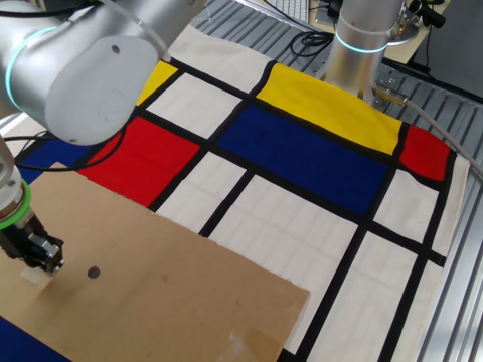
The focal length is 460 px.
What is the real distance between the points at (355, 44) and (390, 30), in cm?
8.0
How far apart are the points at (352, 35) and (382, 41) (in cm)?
6.9
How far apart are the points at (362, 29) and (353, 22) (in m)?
0.025
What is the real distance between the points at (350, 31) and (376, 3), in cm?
8.9
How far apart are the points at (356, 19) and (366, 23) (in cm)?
2.3
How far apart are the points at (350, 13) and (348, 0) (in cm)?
2.7
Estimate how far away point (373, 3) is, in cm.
92.6
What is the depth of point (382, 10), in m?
0.936
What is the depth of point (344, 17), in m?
0.995
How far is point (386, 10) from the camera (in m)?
0.938
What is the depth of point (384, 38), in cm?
100.3
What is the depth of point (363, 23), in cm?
96.6
